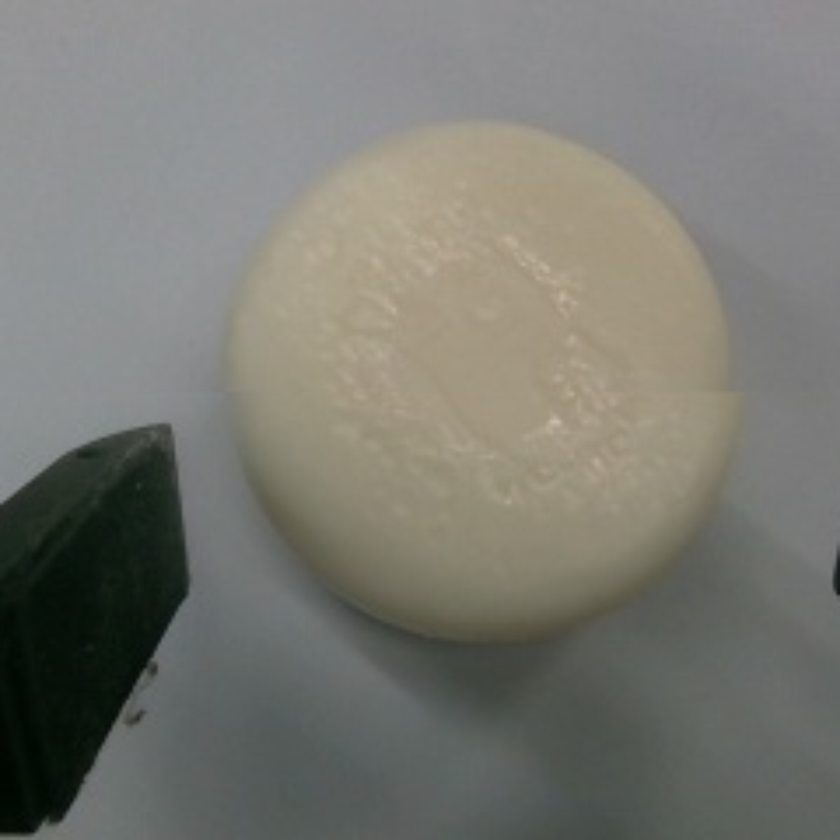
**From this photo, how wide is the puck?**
61 millimeters

